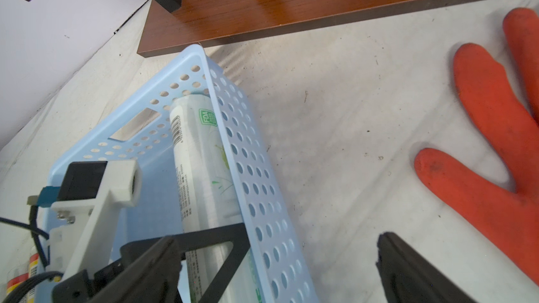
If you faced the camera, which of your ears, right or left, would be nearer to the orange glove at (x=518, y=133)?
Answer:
left
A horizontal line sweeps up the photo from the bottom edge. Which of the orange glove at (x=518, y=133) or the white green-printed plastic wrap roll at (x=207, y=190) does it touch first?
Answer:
the white green-printed plastic wrap roll
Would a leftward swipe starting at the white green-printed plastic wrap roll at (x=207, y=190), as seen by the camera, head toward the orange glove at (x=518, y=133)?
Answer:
no
